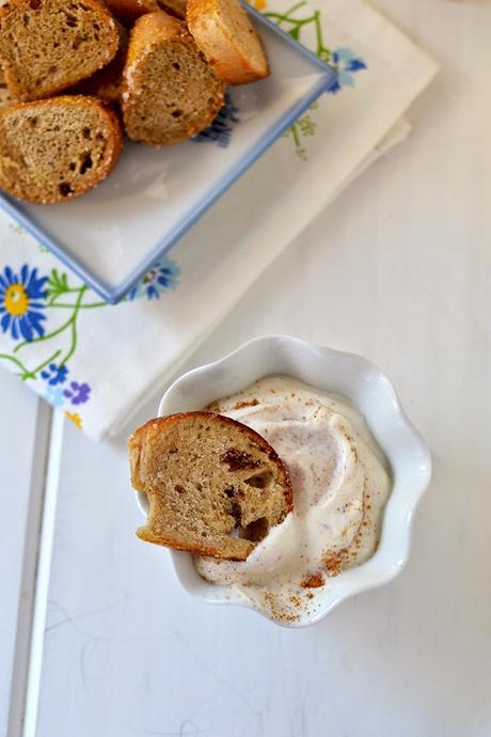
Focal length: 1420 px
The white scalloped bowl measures 98mm across.
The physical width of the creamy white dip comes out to 68mm.
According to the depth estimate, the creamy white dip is 491mm from the camera.
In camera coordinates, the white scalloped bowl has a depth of 508mm.
